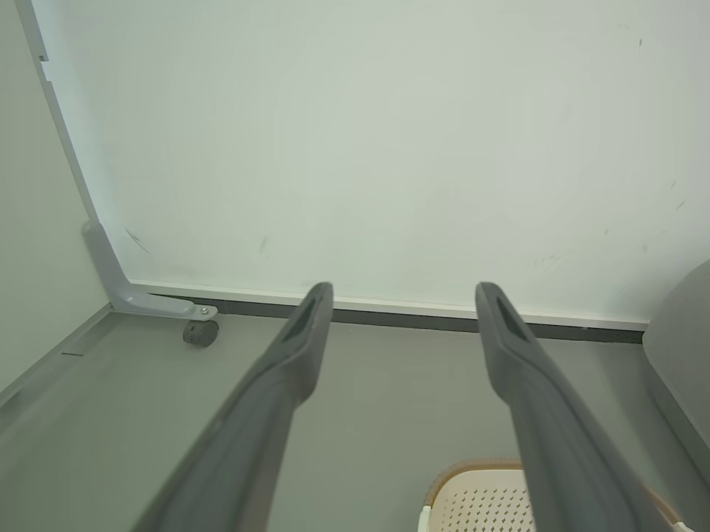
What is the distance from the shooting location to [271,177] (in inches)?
26.35

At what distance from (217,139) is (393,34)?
0.337 m

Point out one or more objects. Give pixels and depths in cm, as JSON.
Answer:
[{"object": "basket", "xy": [474, 499], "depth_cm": 42.3}]

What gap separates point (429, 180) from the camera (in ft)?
2.072

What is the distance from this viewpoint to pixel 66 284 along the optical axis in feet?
2.145

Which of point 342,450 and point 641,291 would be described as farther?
point 641,291

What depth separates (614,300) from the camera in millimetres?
697

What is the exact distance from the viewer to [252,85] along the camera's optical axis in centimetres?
59.7

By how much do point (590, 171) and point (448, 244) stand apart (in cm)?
28.1

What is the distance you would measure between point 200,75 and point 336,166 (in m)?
0.250

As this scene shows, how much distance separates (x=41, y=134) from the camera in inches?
23.21

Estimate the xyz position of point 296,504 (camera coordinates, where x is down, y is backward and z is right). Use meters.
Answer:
(0.340, -0.503, -0.082)

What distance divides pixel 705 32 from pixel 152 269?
1067mm

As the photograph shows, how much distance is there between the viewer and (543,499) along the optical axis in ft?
0.194

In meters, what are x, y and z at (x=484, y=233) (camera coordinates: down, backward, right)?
(-0.063, -0.666, 0.250)

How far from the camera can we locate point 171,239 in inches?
30.01

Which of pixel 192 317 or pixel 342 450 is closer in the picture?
pixel 342 450

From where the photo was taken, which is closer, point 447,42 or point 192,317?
point 447,42
